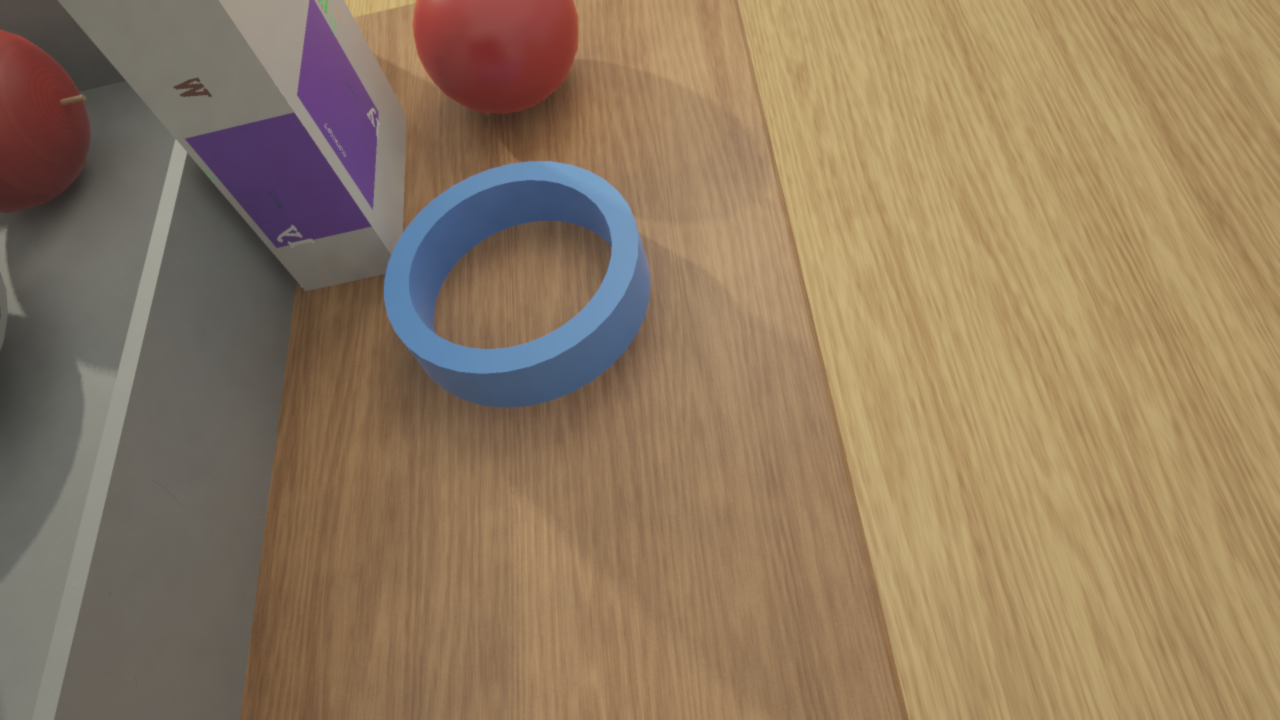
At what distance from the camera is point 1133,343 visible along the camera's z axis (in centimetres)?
97.6

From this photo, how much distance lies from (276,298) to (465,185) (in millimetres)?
87

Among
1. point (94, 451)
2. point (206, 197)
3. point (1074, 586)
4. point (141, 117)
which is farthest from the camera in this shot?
point (1074, 586)

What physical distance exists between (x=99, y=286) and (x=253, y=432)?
133mm

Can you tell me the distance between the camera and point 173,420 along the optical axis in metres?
0.28

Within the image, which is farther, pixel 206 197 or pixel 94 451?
pixel 94 451

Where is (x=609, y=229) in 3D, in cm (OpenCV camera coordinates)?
(-1.1, -4.8, 33.3)

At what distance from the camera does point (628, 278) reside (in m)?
0.31

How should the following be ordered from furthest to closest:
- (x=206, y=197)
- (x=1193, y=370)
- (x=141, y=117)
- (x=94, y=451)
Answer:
(x=1193, y=370), (x=141, y=117), (x=94, y=451), (x=206, y=197)

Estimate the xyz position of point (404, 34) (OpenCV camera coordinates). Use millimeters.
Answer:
(-116, -161, 450)

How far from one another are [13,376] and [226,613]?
17.1cm

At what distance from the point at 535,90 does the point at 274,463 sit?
180 millimetres

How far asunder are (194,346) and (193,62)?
0.291 feet

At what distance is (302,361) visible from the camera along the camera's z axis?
13.89 inches

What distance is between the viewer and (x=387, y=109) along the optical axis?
0.39 metres

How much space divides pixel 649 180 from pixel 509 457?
12.9cm

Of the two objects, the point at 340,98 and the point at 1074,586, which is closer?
the point at 340,98

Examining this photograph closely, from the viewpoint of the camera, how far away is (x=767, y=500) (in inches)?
11.30

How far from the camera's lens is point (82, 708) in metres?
0.22

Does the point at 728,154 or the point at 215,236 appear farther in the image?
the point at 728,154

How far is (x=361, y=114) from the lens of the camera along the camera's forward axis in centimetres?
35.7

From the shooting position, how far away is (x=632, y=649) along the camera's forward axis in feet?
0.89

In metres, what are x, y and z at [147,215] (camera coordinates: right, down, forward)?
(-0.222, -0.065, 0.411)
